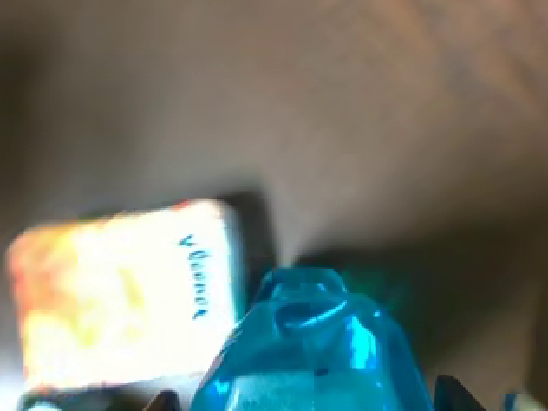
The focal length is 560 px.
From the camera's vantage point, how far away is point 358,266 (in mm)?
201

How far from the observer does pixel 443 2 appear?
0.665 feet

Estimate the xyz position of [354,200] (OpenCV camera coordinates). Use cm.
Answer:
(2.9, -0.2, 20.3)

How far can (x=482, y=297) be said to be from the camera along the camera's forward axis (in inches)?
7.65

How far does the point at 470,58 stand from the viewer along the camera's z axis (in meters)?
0.20

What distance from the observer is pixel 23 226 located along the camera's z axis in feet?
0.72

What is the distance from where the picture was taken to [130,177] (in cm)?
21.5

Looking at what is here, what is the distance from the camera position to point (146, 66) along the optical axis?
0.711 feet

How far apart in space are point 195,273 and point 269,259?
0.03 meters

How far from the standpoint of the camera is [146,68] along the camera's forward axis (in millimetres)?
217

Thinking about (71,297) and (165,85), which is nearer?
(71,297)

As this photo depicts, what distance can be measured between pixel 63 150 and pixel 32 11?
0.184 ft

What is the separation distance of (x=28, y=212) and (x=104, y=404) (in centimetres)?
7.9

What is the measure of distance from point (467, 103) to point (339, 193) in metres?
0.06

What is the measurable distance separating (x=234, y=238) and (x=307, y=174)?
1.39 inches

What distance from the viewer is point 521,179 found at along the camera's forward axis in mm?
195

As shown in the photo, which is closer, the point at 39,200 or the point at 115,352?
the point at 115,352

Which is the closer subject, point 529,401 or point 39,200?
point 529,401

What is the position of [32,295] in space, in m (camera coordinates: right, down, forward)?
(-0.079, 0.030, 0.186)

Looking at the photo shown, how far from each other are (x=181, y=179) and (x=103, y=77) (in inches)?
1.97

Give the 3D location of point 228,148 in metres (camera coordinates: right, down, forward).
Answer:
(-0.017, -0.021, 0.211)
